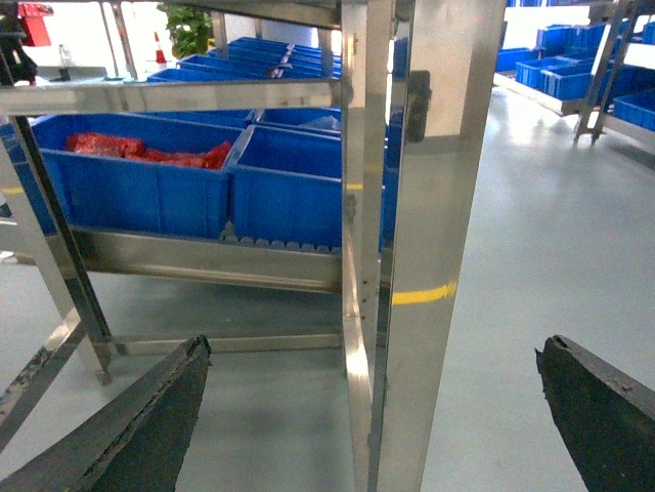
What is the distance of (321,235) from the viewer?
97.6 centimetres

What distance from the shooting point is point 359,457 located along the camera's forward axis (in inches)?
23.83

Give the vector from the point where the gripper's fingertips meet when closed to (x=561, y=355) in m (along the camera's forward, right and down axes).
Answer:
(-0.012, 0.041, -0.001)

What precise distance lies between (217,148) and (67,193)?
38.8cm

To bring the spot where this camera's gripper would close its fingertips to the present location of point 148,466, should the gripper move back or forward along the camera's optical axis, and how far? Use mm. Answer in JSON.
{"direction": "back", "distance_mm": 24}

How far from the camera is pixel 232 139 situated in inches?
45.44

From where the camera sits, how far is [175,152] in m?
1.160

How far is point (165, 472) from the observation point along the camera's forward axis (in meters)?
0.083

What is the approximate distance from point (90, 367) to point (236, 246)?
0.427 m

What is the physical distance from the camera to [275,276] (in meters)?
0.952

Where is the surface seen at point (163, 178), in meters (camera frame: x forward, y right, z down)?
(0.869, -0.366, -0.160)

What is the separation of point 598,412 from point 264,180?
0.857 metres

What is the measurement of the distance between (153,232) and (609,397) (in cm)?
98.7

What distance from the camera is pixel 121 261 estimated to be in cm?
91.4

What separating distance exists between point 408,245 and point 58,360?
2.705 feet

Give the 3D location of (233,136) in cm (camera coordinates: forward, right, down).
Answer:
(115.1, -28.4, -33.0)

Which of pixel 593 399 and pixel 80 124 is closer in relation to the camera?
pixel 593 399

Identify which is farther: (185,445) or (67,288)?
(67,288)

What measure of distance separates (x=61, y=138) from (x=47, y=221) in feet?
1.250

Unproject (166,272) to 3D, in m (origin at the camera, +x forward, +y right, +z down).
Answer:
(0.932, -0.385, 0.042)

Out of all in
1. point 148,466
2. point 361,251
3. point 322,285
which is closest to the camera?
point 148,466

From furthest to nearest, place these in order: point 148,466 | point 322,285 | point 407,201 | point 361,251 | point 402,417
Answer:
point 322,285
point 361,251
point 402,417
point 407,201
point 148,466

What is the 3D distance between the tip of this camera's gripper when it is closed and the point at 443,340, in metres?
0.157

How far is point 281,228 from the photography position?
95.8 cm

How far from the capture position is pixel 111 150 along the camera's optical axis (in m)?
1.062

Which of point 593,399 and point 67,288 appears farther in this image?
point 67,288

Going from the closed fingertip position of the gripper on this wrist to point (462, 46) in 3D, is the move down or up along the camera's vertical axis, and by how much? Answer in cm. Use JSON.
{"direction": "up", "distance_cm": 10.6}
